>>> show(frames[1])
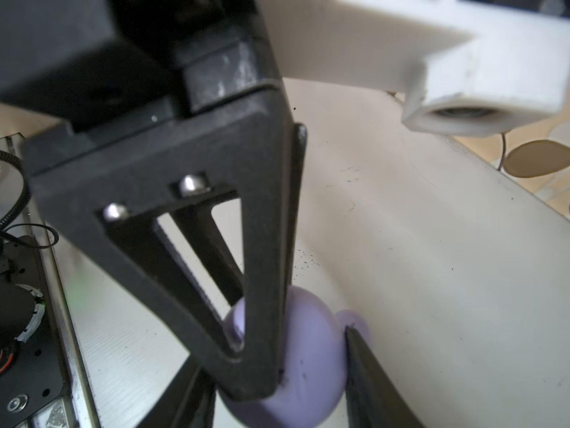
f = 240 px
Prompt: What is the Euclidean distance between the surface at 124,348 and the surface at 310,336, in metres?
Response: 0.287

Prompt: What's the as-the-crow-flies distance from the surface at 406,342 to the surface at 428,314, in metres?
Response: 0.051

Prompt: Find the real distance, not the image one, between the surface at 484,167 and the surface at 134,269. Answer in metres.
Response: 0.617

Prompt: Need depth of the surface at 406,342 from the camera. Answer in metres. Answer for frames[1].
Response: 0.307

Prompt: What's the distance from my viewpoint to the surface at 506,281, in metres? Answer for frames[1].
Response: 0.365

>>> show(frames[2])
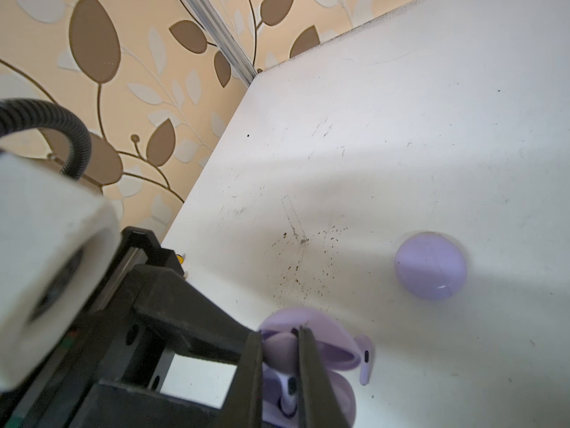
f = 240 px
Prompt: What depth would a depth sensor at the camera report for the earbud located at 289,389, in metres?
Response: 0.098

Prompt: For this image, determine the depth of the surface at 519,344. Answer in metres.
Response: 0.159

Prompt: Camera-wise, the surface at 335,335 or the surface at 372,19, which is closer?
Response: surface at 335,335

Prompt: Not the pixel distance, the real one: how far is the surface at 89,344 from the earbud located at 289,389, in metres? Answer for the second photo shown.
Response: 0.079

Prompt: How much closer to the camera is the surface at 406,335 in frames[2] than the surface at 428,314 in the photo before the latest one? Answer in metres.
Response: 0.134

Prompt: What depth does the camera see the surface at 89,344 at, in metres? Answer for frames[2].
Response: 0.091

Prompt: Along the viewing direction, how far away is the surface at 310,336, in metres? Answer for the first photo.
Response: 0.084

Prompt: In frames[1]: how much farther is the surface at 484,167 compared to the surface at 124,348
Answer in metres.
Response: 0.215

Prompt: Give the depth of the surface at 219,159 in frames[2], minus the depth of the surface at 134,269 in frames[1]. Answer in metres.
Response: 0.470

